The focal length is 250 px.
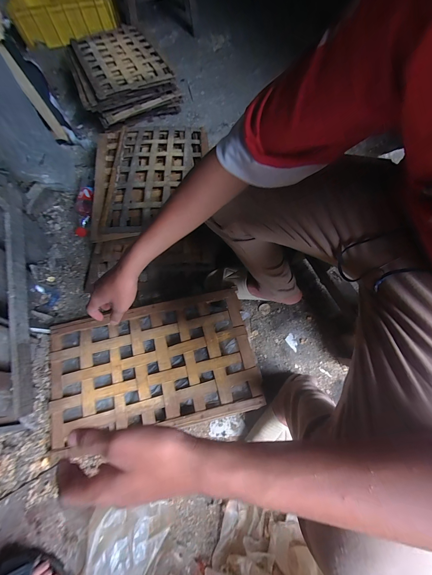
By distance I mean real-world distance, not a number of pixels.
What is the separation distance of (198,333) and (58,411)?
0.388 metres

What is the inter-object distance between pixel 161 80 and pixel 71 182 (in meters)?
0.544

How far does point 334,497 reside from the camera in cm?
18.0

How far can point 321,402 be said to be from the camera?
17.73 inches

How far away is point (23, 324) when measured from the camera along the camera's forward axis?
1.996 feet

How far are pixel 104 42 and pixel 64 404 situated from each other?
1383 millimetres

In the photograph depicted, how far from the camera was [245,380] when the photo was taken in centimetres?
64.4

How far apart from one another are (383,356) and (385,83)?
28.6cm

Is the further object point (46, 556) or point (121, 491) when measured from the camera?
point (46, 556)

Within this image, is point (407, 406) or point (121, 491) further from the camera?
point (407, 406)

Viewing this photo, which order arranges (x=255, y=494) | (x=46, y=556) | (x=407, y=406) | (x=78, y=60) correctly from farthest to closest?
(x=78, y=60) > (x=46, y=556) > (x=407, y=406) > (x=255, y=494)

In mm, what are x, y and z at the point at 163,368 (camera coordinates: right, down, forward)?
(-137, 212, 648)

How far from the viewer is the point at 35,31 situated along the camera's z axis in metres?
1.325

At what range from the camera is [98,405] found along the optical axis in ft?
2.014

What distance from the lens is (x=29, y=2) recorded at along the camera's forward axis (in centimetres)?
133.5

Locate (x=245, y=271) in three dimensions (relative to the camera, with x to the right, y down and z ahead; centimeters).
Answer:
(9.1, -4.9, 77.5)

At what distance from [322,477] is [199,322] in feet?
1.717

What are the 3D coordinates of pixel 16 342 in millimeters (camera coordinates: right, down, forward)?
(-472, 131, 588)

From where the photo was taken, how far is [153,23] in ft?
4.703

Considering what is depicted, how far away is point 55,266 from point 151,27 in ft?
5.243

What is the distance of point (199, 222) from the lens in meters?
0.396

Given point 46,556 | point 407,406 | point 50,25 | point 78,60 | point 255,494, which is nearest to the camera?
point 255,494

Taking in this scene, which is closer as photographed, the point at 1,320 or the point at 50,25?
the point at 1,320
